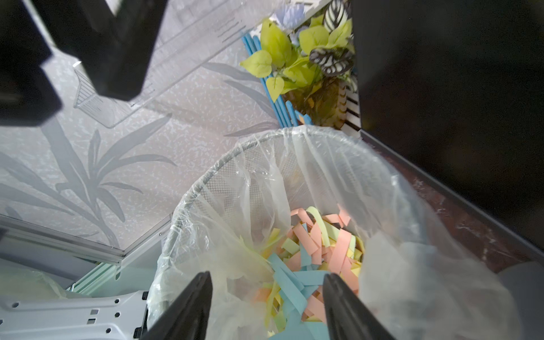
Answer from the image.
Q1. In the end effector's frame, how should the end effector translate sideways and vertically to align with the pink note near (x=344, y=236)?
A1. 13.1 cm to the right; 14.8 cm down

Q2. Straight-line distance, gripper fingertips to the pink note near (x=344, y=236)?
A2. 26.7 cm

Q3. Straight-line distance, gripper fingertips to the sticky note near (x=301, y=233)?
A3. 26.7 cm

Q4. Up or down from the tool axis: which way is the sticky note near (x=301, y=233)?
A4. down

